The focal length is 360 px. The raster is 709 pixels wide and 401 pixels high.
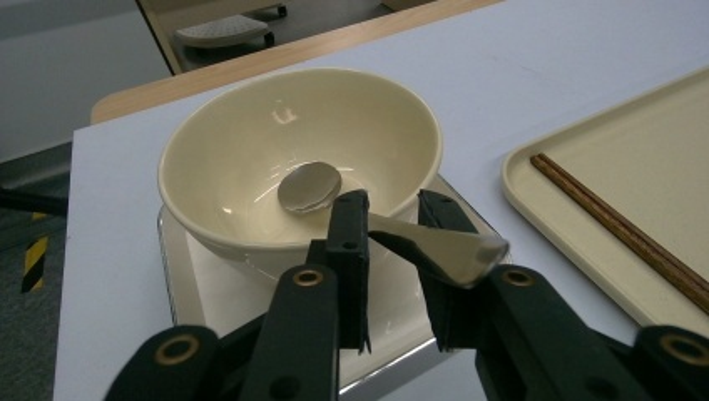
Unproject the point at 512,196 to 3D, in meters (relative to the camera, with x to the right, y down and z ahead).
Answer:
(0.087, -0.002, 0.201)

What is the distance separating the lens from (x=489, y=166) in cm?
23.5

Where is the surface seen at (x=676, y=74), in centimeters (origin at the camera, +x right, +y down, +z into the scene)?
(25.8, -10.1, 28.9)

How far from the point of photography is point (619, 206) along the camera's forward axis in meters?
0.20

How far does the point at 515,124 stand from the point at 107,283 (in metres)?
0.28

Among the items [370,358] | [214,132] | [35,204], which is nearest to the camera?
[370,358]

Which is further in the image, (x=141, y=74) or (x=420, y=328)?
(x=141, y=74)

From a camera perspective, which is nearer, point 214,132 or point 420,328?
point 420,328

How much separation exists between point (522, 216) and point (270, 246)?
0.15 metres

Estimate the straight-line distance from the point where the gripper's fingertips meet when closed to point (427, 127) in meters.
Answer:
0.07

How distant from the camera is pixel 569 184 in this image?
0.687 feet

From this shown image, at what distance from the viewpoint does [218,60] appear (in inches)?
64.54

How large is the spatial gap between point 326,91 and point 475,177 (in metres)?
0.11

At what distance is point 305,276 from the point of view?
7.1 cm

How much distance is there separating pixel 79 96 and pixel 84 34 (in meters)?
0.20

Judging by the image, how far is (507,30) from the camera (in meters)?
0.36

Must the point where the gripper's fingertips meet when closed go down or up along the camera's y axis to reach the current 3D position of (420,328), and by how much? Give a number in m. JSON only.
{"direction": "down", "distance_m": 0.050}

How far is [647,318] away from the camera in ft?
0.50

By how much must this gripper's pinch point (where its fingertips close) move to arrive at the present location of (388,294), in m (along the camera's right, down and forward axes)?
(0.007, 0.038, 0.062)

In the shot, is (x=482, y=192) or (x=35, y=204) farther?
(x=35, y=204)

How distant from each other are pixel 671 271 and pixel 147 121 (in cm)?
35.8

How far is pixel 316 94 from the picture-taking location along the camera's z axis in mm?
202

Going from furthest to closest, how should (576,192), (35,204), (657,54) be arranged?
1. (35,204)
2. (657,54)
3. (576,192)

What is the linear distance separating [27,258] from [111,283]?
44.74 inches

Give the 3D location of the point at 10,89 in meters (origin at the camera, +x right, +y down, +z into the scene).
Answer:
(-0.989, -0.320, 1.037)

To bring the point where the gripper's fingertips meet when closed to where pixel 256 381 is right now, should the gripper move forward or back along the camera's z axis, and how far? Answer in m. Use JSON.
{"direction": "back", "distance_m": 0.066}

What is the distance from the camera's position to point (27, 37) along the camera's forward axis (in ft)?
3.25
